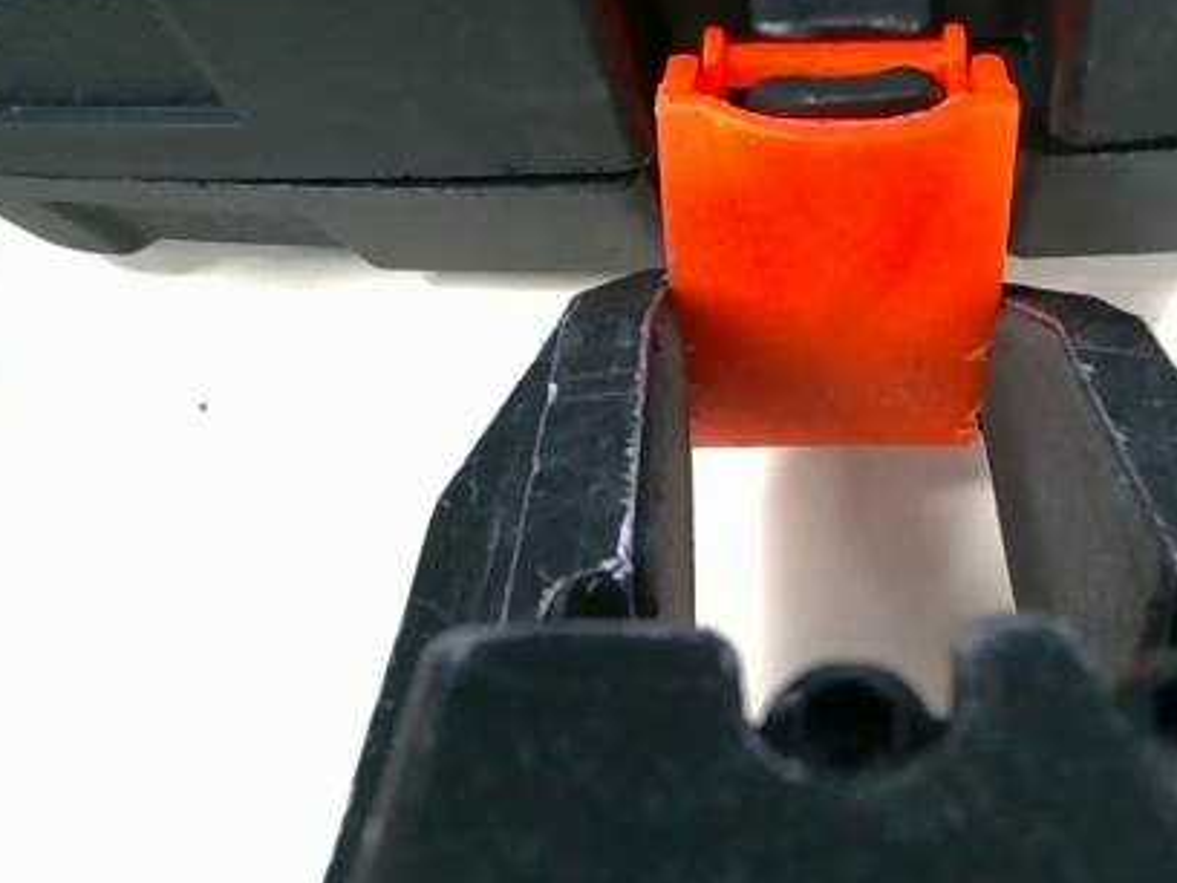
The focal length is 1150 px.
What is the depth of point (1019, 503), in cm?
9.7
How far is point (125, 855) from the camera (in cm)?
11.2
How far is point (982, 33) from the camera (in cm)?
9.6
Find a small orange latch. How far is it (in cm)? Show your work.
Position in the image: (838, 246)
Endpoints: (667, 235), (1005, 235)
Size in pixels = 1005 - 667 = 338 px
True size ≈ 2.7 cm
Distance from the camera = focal length * true size / size in pixels = 1150 * 2.7 / 338 = 9.2 cm
